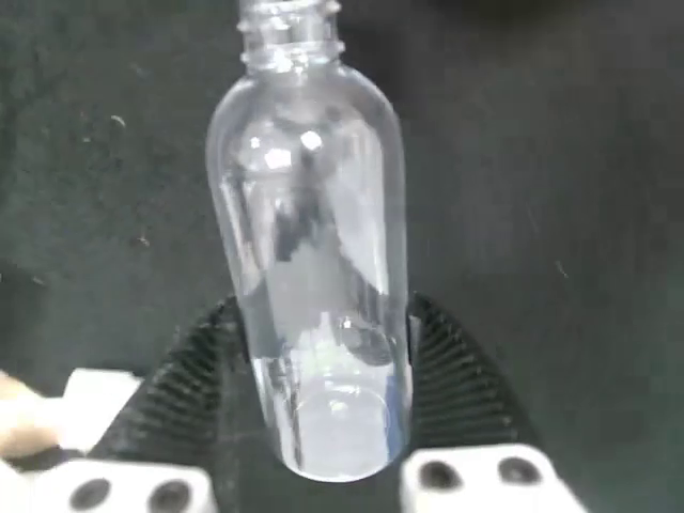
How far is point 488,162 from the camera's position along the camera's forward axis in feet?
0.450

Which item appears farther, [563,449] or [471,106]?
[563,449]

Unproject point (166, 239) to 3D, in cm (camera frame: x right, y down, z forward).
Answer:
(-4.8, -0.3, 13.8)

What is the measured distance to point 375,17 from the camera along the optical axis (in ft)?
0.391

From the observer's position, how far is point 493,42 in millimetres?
125

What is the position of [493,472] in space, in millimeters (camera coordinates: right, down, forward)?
(25, 35, 77)

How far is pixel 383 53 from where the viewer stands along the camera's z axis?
0.123m

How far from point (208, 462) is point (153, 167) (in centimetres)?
7.7

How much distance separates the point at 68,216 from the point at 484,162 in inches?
4.56

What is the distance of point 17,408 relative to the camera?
0.522 feet

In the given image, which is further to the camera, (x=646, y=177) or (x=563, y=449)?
(x=563, y=449)

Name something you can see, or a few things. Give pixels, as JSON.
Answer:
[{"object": "clear bottle", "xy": [311, 246]}]

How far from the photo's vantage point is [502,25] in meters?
0.124

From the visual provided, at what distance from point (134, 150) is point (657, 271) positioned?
0.163 m

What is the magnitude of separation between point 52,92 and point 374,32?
8.1 centimetres

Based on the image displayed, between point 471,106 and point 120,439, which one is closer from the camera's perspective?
point 120,439

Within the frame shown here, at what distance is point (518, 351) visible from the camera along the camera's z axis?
6.46 inches

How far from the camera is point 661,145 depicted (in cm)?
14.1
